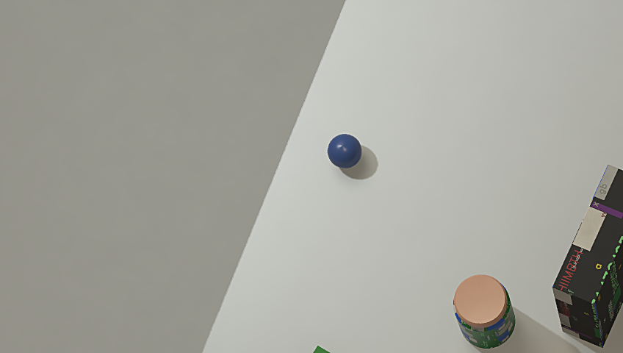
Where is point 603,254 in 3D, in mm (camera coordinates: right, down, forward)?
(333, 89, 3252)

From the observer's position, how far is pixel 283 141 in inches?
171.77

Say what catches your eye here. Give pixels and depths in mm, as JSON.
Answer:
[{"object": "ball", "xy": [344, 151], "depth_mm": 3503}]

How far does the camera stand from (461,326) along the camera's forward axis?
3389mm

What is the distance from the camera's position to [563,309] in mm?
3324

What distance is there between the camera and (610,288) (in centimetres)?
330.5

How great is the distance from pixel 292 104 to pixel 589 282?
3.968ft

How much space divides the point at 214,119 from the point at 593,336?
1150mm

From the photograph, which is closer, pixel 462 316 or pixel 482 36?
pixel 462 316

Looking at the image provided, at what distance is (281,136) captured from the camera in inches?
171.89

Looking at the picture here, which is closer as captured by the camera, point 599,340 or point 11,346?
point 599,340

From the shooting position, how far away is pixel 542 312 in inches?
135.73

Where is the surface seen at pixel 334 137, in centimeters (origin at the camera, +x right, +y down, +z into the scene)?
(2.9, -4.8, 351.9)

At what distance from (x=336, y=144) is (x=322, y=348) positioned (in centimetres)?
26.0

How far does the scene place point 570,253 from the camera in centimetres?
325.8

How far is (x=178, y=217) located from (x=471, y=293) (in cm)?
106.9

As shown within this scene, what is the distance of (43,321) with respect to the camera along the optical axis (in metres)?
4.33
